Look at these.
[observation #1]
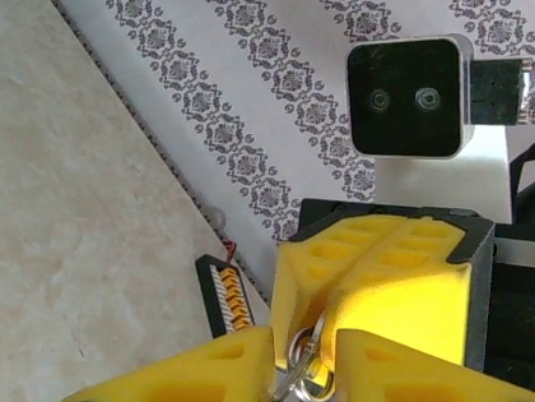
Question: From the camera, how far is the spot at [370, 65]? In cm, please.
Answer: 17.5 centimetres

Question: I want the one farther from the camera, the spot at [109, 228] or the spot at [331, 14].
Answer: The spot at [331, 14]

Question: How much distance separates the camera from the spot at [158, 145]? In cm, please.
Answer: 79.6 centimetres

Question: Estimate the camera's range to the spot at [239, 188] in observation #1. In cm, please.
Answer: 77.7 centimetres

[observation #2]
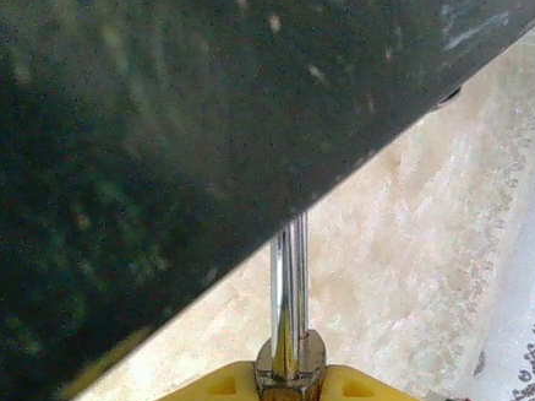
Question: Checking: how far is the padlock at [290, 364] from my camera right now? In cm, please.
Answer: 8.4 centimetres

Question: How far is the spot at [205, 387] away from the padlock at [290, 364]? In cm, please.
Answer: 1.5 centimetres

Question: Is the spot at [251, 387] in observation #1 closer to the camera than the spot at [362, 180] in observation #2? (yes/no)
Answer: Yes

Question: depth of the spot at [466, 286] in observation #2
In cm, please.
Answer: 42.0 centimetres

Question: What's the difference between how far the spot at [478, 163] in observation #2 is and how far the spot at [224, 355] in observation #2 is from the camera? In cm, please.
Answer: 19.1 centimetres

